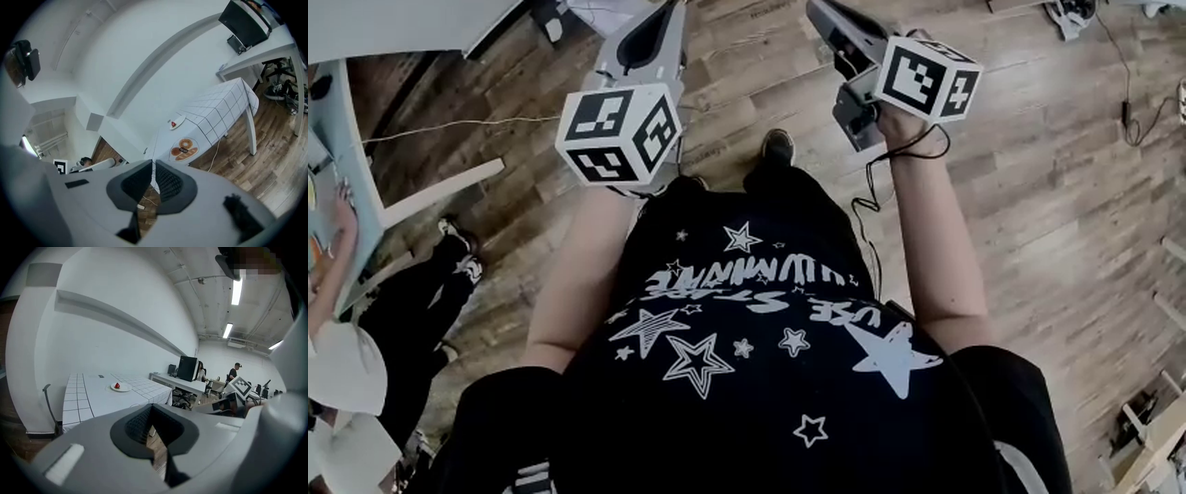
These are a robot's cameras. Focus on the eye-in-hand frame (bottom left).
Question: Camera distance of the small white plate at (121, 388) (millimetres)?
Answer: 497 mm

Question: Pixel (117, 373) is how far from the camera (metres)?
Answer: 0.891 m

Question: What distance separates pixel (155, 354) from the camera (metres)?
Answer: 1.365 m

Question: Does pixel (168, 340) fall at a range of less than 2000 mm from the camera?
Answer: yes

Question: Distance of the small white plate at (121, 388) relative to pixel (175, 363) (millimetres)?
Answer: 1826 mm

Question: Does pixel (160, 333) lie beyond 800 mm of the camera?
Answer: yes

